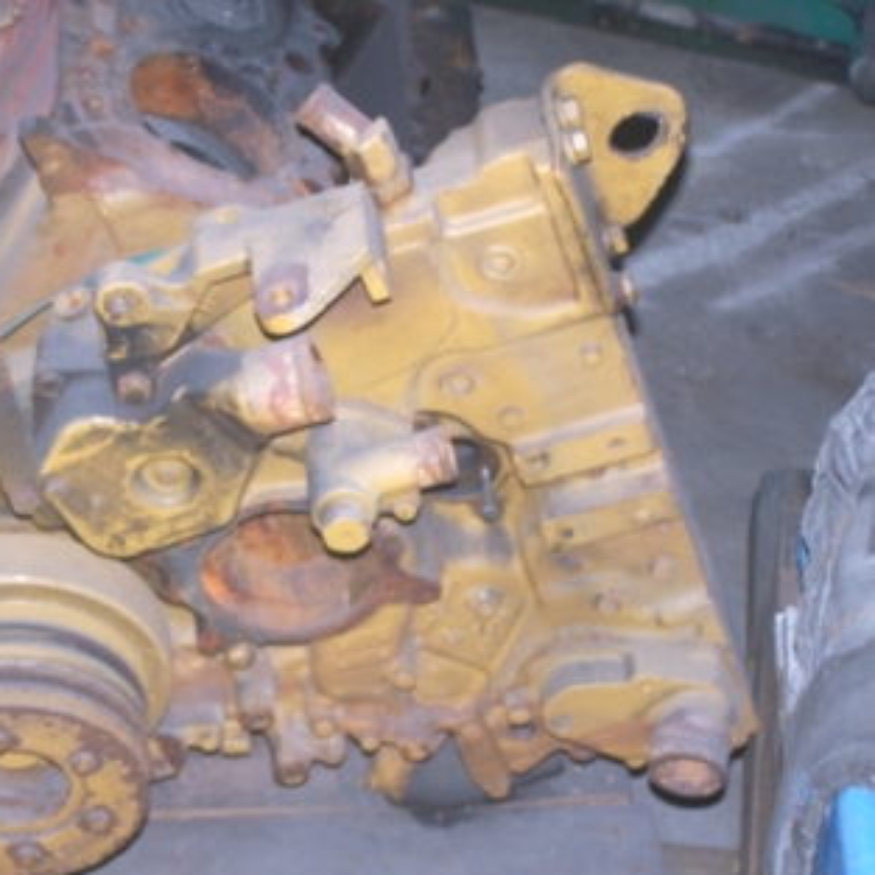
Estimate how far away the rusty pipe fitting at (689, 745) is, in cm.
199.7
